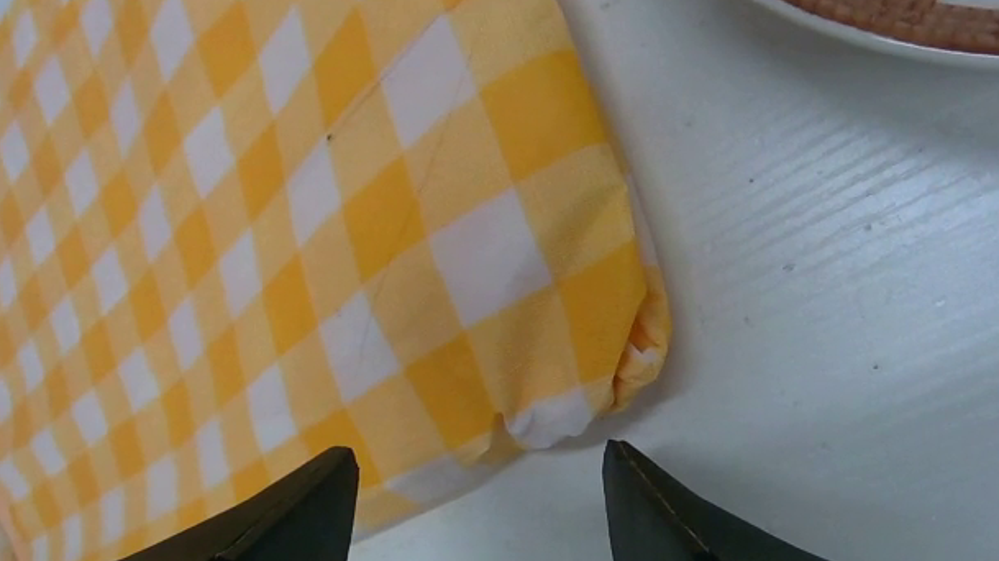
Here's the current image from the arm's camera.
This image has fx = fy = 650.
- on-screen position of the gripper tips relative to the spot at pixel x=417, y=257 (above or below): below
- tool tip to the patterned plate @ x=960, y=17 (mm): 119
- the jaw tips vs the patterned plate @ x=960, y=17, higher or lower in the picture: lower
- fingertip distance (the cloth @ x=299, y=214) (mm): 114
